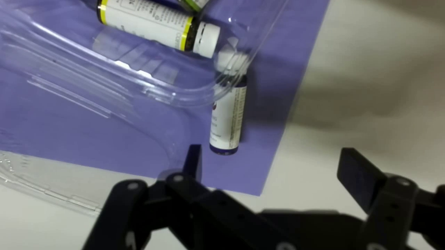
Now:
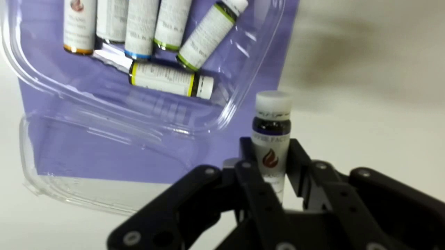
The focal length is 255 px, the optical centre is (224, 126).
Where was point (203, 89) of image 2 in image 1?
[203, 40]
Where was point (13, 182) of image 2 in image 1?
out of view
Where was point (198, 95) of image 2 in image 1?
[195, 49]
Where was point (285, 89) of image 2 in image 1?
[319, 61]
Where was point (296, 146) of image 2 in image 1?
on the gripper
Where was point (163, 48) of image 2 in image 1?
out of view
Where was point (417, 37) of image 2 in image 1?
out of view
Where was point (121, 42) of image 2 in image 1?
out of view
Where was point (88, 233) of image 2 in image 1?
[38, 232]
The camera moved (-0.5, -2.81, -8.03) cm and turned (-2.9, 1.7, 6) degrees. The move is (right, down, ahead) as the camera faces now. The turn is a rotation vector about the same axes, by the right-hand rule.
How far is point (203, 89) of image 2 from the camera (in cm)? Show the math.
Same point in image 1: (203, 40)
Lens distortion: small
Corrected for the turn = (203, 40) rotated by (2.9, -1.7, -6) degrees = (185, 28)
Disparity in y = 28 - 89 = -61 px
Pixels from centre = 28 - 126 = -98 px
Depth = (focal length × move down - pixels from centre × move ahead) / disparity = (255 × (-2.81) - (-98) × (-8.03)) / (-61) = (-716.55 - 786.94) / (-61) = -1503.49 / (-61) = 24.6 cm
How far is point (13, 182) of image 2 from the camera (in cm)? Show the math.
Same point in image 1: out of view, so can't triangulate
Estimated depth ≈ 30.0 cm
